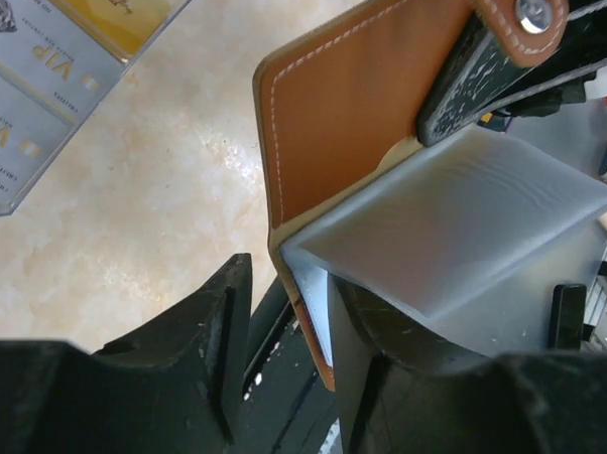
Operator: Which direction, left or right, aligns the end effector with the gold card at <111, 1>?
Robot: Left.
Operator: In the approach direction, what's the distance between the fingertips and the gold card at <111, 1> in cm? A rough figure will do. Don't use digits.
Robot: Twenty-three centimetres.
